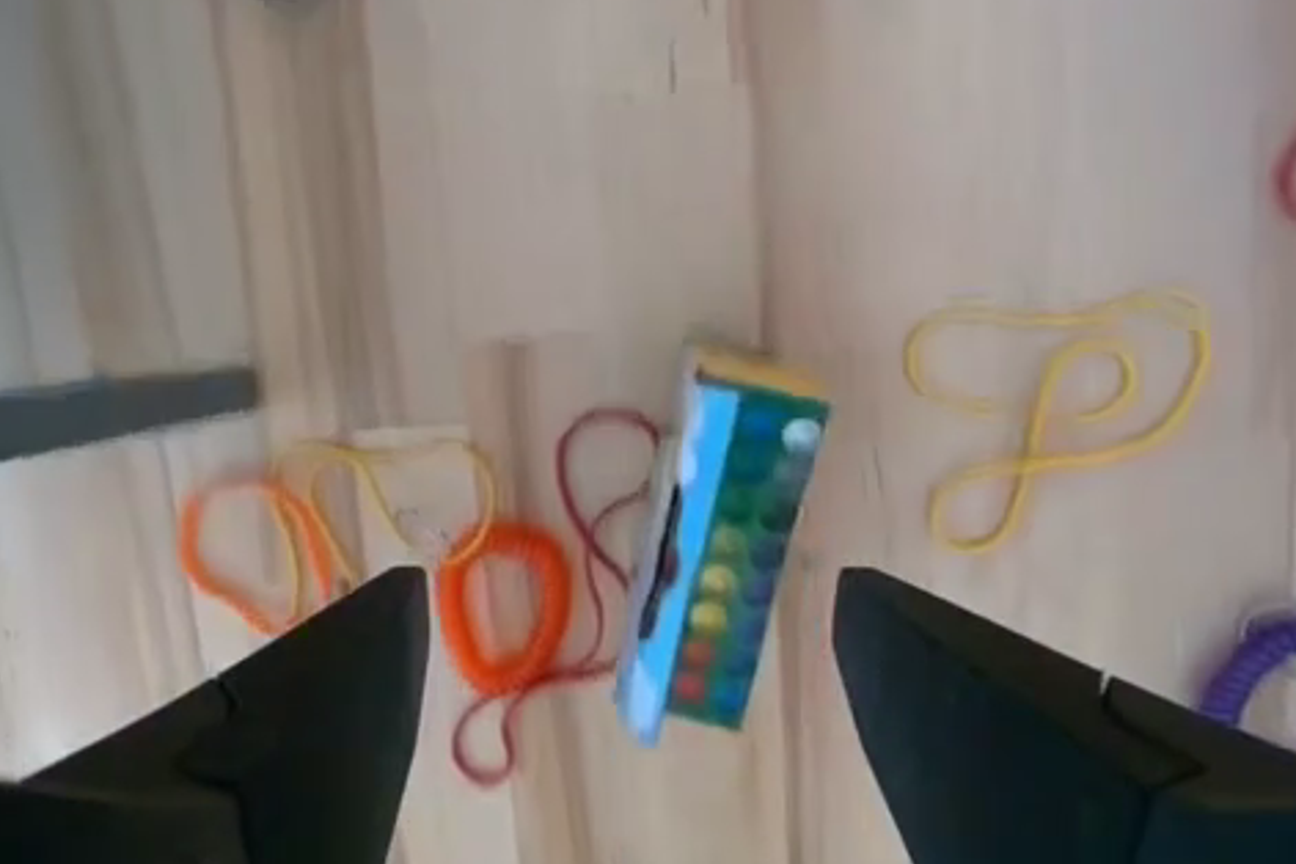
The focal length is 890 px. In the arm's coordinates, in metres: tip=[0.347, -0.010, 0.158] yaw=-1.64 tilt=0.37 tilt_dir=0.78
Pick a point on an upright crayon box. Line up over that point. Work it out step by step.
Upright crayon box: pixel (716, 546)
Going straight down, the gripper lands at: (704, 528)
Offset right in the picture ≈ 0.001 m
Offset up in the picture ≈ -0.004 m
Picture right, in the arm's axes = (cos(yaw), sin(yaw)) = (cos(-1.64), sin(-1.64)) = (-0.069, -0.998)
Picture up, in the arm's axes = (-sin(yaw), cos(yaw)) = (0.998, -0.069)
Move = offset right × picture right + offset up × picture up = 0.001 × (-0.069, -0.998) + (-0.004) × (0.998, -0.069) = (-0.004, -0.001) m
New position = tip + move = (0.347, -0.010) + (-0.004, -0.001) = (0.343, -0.011) m
Distance to move = √((-0.004)² + (-0.001)²) = 0.004 m
Lined up to begin with (within 0.02 m)? 0.004 < 0.02, so yes
